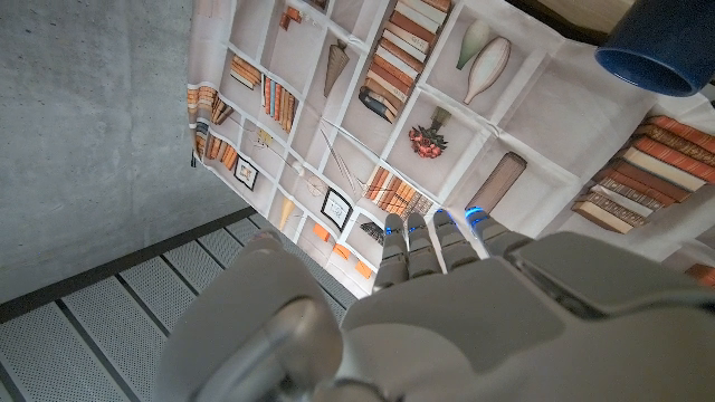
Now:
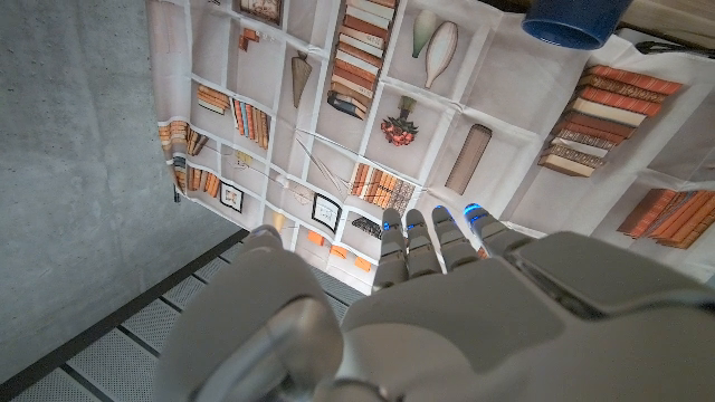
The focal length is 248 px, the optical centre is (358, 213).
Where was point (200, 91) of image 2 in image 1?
[234, 61]
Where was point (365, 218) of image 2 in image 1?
[375, 224]
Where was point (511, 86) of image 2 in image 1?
[557, 119]
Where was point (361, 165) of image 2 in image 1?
[381, 170]
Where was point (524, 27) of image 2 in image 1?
[596, 56]
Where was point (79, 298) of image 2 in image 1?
[85, 240]
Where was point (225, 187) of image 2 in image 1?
[241, 162]
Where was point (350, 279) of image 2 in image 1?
[348, 282]
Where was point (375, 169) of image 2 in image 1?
[395, 176]
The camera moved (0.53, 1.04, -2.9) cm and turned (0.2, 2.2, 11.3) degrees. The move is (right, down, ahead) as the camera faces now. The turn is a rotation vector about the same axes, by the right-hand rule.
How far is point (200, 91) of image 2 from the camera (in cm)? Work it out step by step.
Match in image 1: (234, 61)
Lens distortion: small, but non-square pixels can throw off triangulation
Estimated depth: about 84.0 cm
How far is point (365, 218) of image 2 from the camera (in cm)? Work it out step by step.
Match in image 1: (375, 224)
Lens distortion: small
Corrected for the turn = (375, 224) rotated by (-0.2, -2.2, -11.3) degrees = (367, 222)
Disparity in y = 222 - 218 = 4 px, too small to triangulate
Estimated depth: about 80.1 cm
